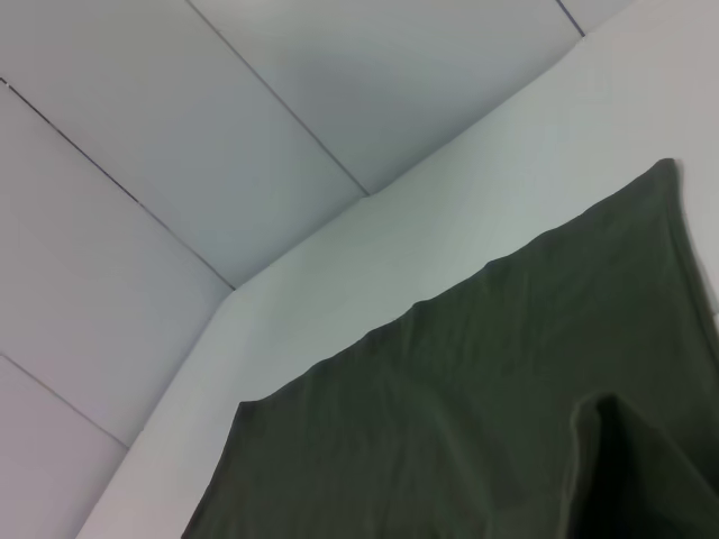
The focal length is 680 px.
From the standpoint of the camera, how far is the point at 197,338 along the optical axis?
122.6cm

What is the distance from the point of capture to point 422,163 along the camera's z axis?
3.326ft

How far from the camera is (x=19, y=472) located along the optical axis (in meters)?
0.93

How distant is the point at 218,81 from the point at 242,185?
0.611ft

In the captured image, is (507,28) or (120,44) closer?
(507,28)

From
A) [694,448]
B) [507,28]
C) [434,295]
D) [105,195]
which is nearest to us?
[694,448]

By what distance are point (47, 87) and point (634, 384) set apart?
1.02 metres

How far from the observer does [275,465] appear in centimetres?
63.4

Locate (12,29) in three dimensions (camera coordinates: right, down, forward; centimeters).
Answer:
(-53.0, -36.5, 103.1)

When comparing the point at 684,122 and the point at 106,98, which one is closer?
the point at 684,122

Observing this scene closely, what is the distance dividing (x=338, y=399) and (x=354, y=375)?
0.03 m

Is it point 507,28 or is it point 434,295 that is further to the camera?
point 507,28

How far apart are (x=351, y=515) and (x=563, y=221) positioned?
29.6 cm

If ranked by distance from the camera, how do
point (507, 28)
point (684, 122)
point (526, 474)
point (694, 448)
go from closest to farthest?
point (694, 448) → point (526, 474) → point (684, 122) → point (507, 28)

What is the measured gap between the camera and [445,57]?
93.6 centimetres

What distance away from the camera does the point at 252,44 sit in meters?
0.98

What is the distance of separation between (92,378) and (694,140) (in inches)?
35.31

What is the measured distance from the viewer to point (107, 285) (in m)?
1.13

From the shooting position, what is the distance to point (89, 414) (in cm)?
103.1

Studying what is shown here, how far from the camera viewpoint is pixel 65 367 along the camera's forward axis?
103.1 cm

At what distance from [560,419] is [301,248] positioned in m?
0.80

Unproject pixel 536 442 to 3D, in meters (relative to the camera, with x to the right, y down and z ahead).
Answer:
(0.101, 0.102, 0.406)

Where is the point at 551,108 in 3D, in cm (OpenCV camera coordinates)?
(21.6, -19.1, 79.9)
